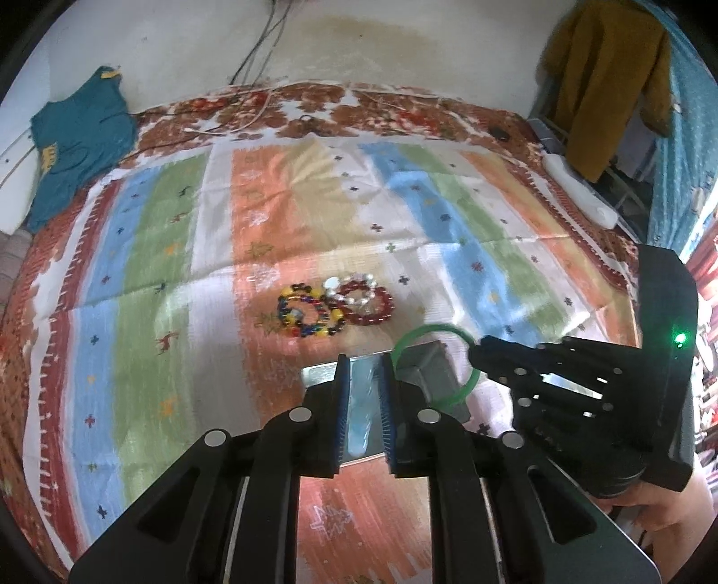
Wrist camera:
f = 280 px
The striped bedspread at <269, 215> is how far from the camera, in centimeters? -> It's about 42.4 centimeters away.
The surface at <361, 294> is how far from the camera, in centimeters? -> It's about 37.0 centimeters away.
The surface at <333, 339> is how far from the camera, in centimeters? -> It's about 32.6 centimeters away.
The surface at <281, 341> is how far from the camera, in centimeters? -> It's about 31.0 centimeters away.
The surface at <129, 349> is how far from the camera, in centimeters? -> It's about 24.9 centimeters away.
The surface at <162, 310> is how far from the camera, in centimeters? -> It's about 28.4 centimeters away.
